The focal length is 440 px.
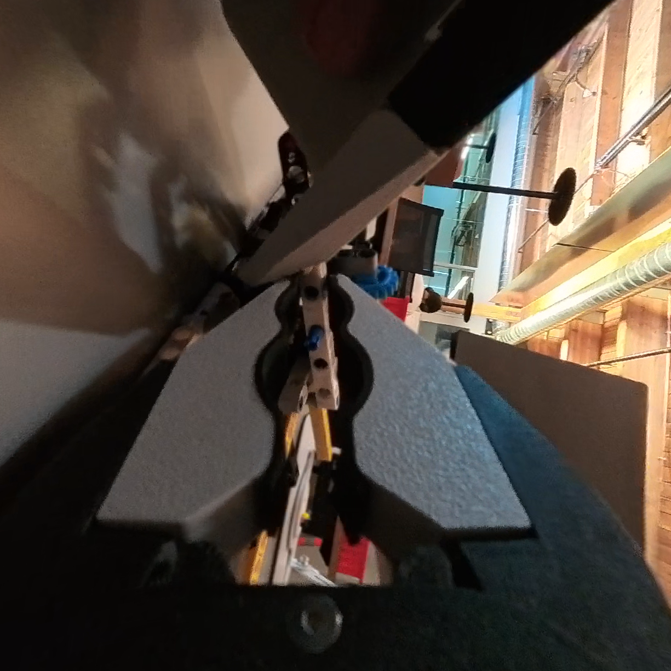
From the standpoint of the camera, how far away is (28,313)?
72 mm

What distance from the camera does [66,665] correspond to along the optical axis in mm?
47

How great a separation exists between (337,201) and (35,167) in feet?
0.18

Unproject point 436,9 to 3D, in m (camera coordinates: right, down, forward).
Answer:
(0.018, -0.061, 0.079)

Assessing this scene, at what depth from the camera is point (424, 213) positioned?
2.71 meters

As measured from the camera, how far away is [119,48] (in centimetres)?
8.0

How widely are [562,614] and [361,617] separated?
0.03 metres

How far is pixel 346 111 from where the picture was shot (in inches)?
3.57

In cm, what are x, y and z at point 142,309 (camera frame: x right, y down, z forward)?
(-4.8, -0.7, 10.7)

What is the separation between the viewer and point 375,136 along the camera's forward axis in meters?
0.09

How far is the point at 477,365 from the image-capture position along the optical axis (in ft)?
1.56

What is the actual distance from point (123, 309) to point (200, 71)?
0.07 m

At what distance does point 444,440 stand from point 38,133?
0.274 feet

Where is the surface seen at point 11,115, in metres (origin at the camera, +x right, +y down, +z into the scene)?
(-0.048, -0.033, 0.061)

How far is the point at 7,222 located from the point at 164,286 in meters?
0.05

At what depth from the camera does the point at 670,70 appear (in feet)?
15.32

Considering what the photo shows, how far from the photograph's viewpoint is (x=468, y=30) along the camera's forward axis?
0.07 m
